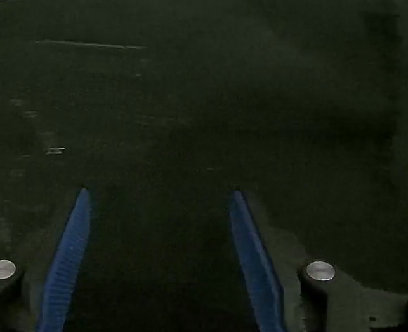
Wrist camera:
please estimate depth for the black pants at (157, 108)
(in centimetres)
The black pants at (157, 108) sits about 17.0 cm away.

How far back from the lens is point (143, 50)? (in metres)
I'd estimate 0.178 m.

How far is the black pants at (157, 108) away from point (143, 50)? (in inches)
It comes to 1.3 in.

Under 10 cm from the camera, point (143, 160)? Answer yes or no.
No

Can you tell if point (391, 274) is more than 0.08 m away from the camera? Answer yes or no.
Yes

